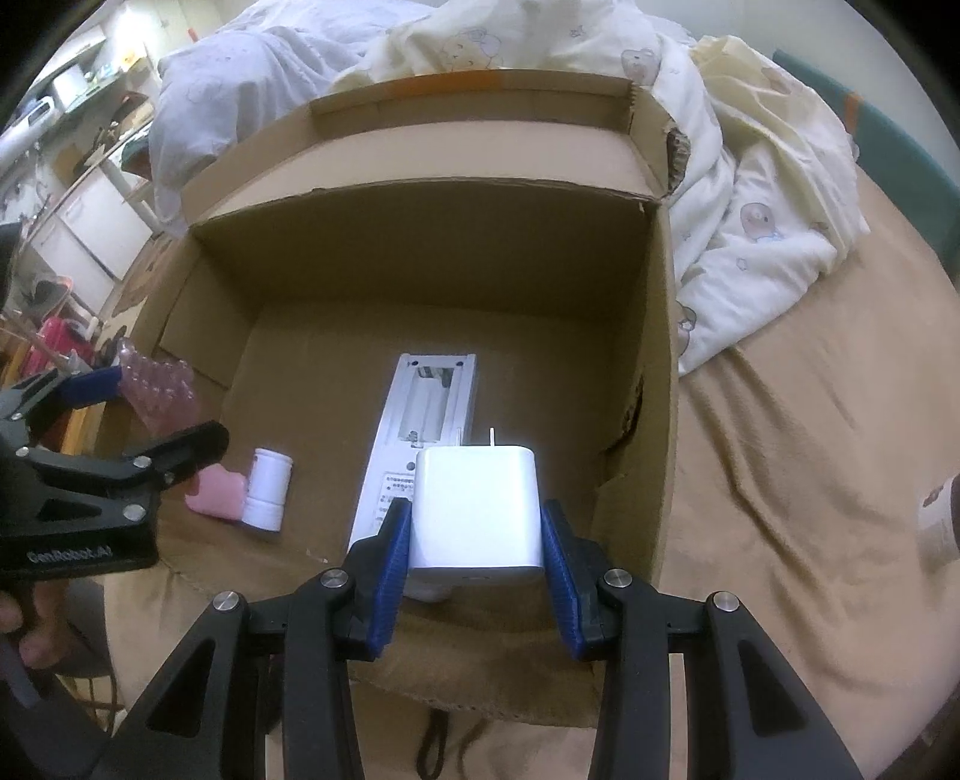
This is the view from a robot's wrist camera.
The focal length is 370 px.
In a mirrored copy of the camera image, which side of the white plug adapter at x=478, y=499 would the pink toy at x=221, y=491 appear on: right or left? right
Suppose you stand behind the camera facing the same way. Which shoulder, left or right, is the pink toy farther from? right
